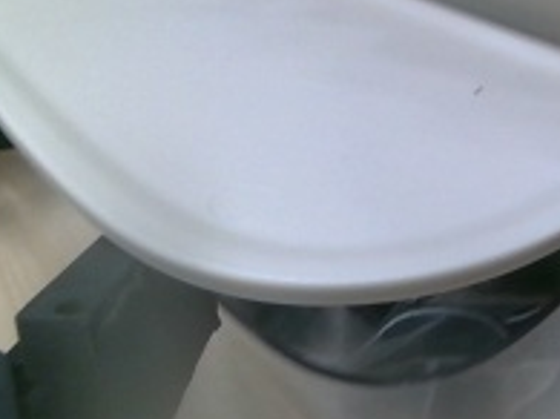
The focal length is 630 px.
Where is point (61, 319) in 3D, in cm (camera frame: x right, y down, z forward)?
(-2.2, 1.1, 6.9)

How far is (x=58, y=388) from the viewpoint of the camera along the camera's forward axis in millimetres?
72

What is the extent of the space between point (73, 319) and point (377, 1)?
109mm

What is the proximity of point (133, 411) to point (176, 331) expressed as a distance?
1.2cm

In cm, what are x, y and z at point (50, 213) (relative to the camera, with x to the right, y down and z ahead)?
(-11.1, 0.2, 33.1)

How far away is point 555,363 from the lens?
0.12 meters

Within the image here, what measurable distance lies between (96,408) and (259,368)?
16.7 cm

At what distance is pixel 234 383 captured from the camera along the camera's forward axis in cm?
23.5

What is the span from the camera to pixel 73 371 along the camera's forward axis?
0.07 metres

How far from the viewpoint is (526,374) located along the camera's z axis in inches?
4.39

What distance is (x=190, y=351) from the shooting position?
0.297 feet

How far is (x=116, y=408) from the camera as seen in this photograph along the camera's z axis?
0.245 ft

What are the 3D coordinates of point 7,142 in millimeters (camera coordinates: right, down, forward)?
(-120, -31, 302)

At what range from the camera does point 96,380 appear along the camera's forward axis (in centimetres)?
7.1

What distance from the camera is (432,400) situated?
110 millimetres
